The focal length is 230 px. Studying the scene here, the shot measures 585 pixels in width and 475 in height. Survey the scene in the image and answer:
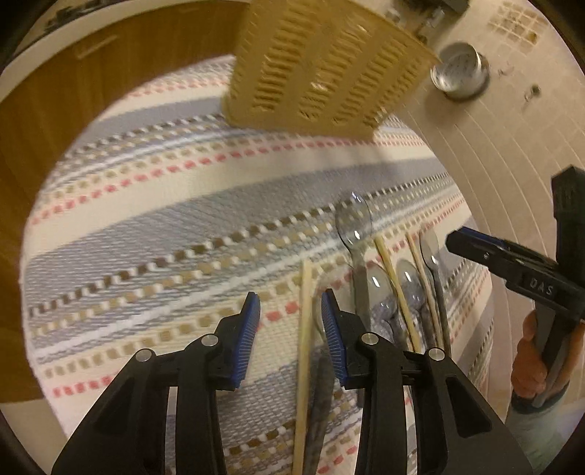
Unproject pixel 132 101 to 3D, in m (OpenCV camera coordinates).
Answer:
(-0.169, -0.148, 0.156)

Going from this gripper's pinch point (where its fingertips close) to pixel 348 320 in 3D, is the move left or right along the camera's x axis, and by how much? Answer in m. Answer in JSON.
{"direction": "right", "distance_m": 0.024}

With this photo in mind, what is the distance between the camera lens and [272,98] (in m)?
0.167

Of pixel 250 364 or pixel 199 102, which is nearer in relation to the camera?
pixel 250 364

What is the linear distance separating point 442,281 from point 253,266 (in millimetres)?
207

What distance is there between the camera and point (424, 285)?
194 millimetres

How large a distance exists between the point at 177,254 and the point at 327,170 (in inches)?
5.91

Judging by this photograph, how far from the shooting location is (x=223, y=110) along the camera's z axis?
189 millimetres

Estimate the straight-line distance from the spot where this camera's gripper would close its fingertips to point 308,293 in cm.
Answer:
2.2

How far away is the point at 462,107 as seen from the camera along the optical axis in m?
0.532

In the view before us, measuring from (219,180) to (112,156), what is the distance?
100mm

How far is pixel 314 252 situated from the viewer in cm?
16.4

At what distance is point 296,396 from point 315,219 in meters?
0.130

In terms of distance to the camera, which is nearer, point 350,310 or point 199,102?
point 350,310

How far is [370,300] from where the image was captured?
165 millimetres

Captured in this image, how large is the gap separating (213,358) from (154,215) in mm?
107

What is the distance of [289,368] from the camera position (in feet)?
0.409

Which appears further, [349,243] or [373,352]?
[349,243]

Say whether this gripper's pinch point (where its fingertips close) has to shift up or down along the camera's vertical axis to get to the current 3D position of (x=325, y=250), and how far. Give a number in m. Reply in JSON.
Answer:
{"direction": "up", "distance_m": 0.028}

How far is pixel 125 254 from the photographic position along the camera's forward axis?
113 mm

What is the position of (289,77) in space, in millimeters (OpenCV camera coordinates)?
(-3, -135, 148)

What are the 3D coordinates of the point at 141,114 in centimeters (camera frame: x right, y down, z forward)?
(-14.7, -12.3, 15.5)

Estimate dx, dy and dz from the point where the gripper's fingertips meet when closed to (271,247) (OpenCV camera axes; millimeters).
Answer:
(-15, -31, 22)

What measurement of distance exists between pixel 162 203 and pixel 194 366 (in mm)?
116

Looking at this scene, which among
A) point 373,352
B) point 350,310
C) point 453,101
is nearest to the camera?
point 373,352

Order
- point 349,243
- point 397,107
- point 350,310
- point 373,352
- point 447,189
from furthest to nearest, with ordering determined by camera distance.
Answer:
1. point 447,189
2. point 397,107
3. point 349,243
4. point 350,310
5. point 373,352

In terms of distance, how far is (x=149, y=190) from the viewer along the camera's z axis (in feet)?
0.442
